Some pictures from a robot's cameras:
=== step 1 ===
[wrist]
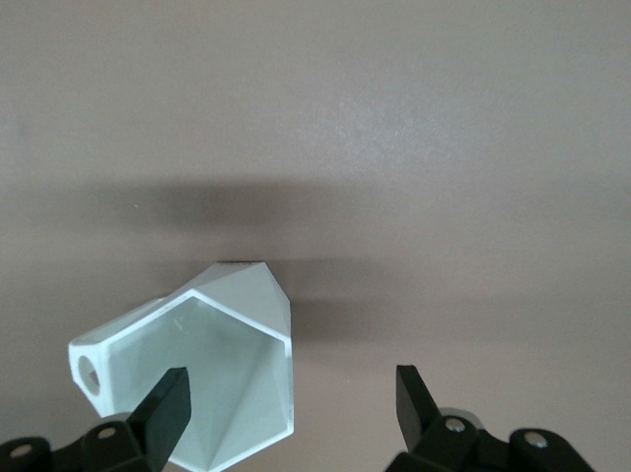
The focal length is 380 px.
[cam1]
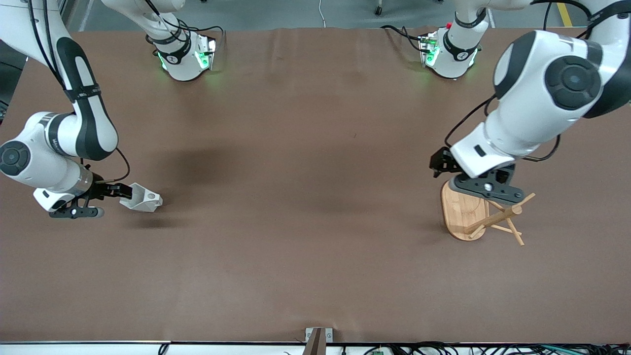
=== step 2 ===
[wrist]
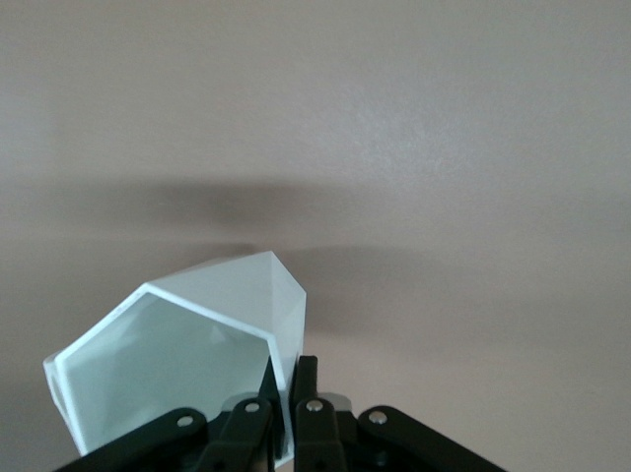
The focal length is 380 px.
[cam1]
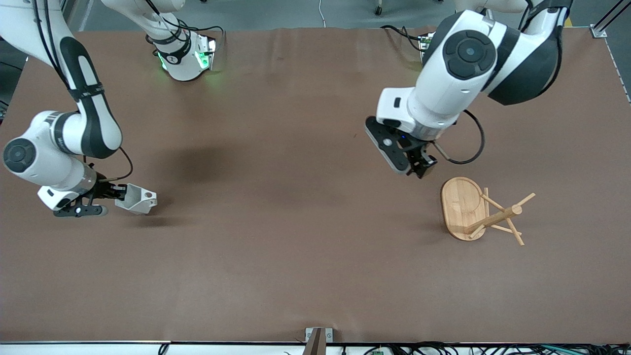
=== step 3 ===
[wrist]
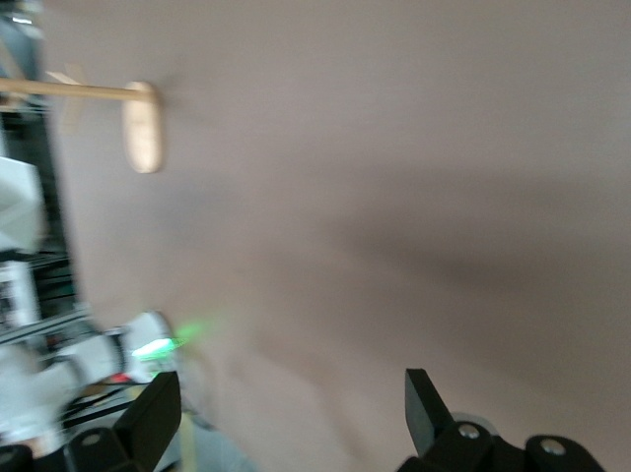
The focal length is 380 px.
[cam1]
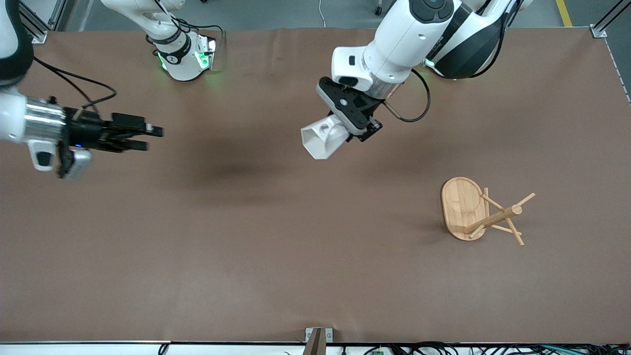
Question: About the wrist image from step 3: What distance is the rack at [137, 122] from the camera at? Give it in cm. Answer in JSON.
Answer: {"result_cm": 96.4}

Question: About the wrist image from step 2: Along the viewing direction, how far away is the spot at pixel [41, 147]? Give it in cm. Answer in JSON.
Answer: {"result_cm": 24.3}

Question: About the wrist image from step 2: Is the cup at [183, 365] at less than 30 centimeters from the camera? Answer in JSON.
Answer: {"result": true}

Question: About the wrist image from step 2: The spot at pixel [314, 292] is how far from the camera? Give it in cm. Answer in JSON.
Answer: {"result_cm": 26.3}

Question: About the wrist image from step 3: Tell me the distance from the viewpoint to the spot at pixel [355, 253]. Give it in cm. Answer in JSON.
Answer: {"result_cm": 59.6}

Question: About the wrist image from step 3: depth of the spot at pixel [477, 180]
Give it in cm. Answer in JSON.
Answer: {"result_cm": 45.1}

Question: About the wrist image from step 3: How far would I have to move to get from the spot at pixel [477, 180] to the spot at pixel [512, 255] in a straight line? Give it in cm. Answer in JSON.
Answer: {"result_cm": 9.8}

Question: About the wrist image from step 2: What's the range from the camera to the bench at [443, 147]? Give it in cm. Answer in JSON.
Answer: {"result_cm": 24.5}

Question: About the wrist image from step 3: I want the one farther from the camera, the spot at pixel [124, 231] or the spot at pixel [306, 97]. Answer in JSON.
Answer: {"result": "spot at pixel [124, 231]"}

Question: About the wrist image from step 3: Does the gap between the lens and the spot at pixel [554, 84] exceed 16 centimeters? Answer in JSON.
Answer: {"result": true}

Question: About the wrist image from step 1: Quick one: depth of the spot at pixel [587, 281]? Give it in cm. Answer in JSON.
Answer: {"result_cm": 25.8}

